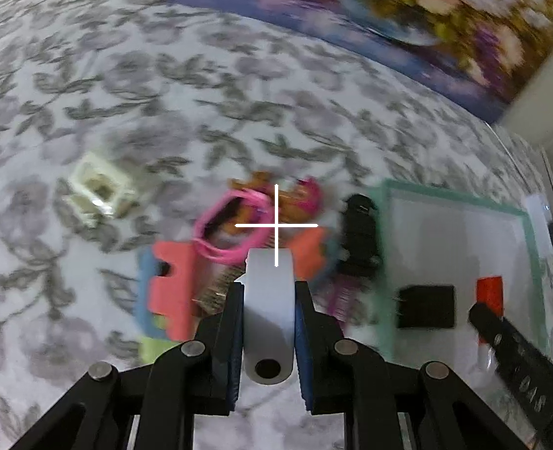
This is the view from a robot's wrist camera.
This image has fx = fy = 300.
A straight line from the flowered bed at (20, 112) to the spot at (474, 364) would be 57.0 centimeters long.
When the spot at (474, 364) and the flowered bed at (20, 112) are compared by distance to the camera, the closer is the flowered bed at (20, 112).
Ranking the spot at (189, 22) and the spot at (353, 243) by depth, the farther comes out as the spot at (189, 22).
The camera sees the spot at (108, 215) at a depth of 21.8 centimeters.
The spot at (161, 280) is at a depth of 19.5 centimeters.
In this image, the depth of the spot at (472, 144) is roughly 39.1 centimeters.
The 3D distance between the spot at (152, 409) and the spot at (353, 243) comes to 21.1 centimeters.
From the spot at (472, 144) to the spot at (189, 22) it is 45.5 centimeters.
